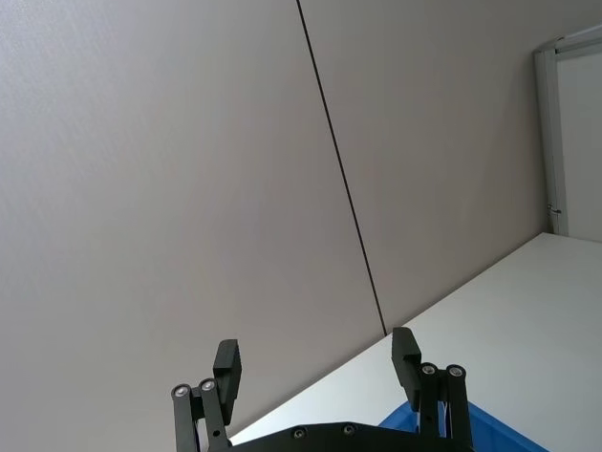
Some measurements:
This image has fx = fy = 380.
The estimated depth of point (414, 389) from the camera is 14.8 cm.
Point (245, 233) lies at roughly 46.9 cm from the camera.
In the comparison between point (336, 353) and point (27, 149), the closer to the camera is point (27, 149).
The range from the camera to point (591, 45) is 56.6 cm.
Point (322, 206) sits 51.7 cm from the camera.
